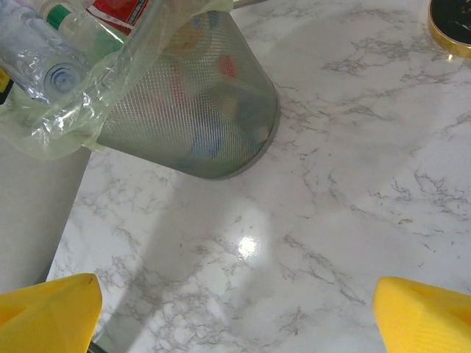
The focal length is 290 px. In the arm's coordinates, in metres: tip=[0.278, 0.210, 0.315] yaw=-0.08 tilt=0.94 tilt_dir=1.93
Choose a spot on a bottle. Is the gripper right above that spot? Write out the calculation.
Bottle: pixel (38, 59)
Where the gripper would land: (366, 295)
Offset right in the picture ~ -0.176 m
Offset up in the picture ~ 0.173 m
Picture right, in the arm's axes = (cos(yaw), sin(yaw)) = (cos(-0.08), sin(-0.08)) = (0.997, -0.080)
Picture up, in the arm's axes = (-sin(yaw), cos(yaw)) = (0.080, 0.997)
Move = offset right * picture right + offset up * picture up = -0.176 * (0.997, -0.080) + 0.173 * (0.080, 0.997) = (-0.162, 0.187) m
Goal = tip + move = (0.278, 0.210) + (-0.162, 0.187) = (0.116, 0.397) m
Length of the move = sqrt((-0.162)**2 + 0.187**2) = 0.247 m
Lined up (within 0.02 m)? 0.247 >= 0.02, so no
